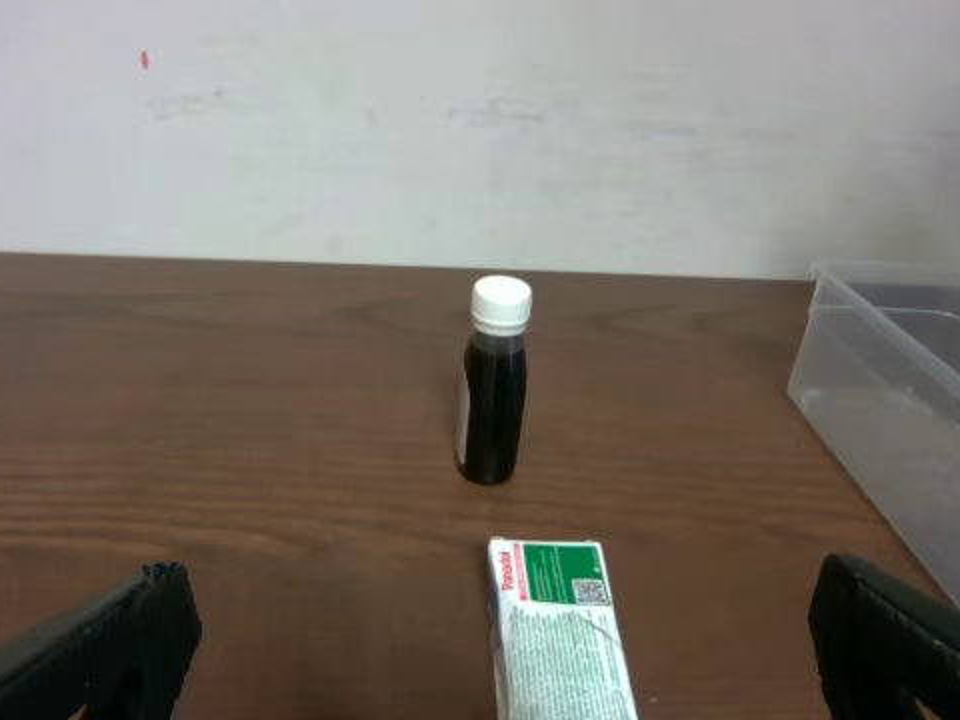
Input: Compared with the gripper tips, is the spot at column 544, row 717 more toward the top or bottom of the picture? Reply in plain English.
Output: The spot at column 544, row 717 is nearer the bottom of the picture than the gripper tips.
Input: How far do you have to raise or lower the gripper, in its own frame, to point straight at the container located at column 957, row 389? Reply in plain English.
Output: The gripper's vertical error to the container located at column 957, row 389, expressed in its own frame, is 76 mm down.
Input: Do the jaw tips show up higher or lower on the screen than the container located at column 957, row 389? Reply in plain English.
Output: In the photo, the jaw tips appear lower than the container located at column 957, row 389.
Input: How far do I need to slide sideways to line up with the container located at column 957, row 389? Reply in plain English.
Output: The sideways correction needed to align the end effector with the container located at column 957, row 389 is 225 mm to the right.
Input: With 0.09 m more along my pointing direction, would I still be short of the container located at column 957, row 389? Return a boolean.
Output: True
